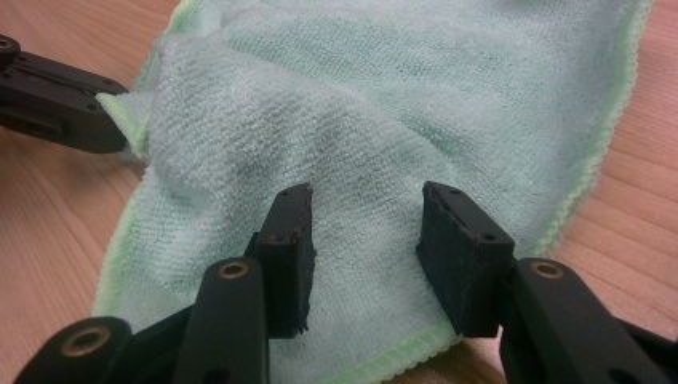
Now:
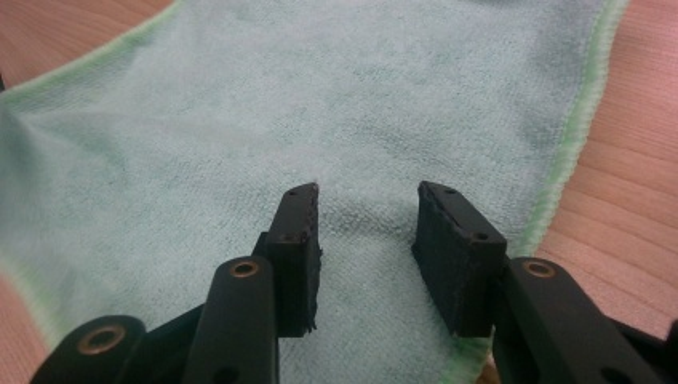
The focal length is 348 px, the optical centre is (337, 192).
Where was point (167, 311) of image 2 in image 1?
hidden
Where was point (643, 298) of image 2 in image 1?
moved
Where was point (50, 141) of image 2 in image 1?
hidden
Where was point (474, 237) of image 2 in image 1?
on the gripper
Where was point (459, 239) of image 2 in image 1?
on the gripper
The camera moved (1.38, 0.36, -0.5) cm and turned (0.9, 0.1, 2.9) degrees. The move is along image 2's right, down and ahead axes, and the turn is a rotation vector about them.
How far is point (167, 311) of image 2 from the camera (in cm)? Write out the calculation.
Same point in image 1: hidden, so can't triangulate
Estimated depth ≈ 10.0 cm
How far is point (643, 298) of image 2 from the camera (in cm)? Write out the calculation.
Same point in image 1: it moved, so can't triangulate
Estimated depth ≈ 9.0 cm
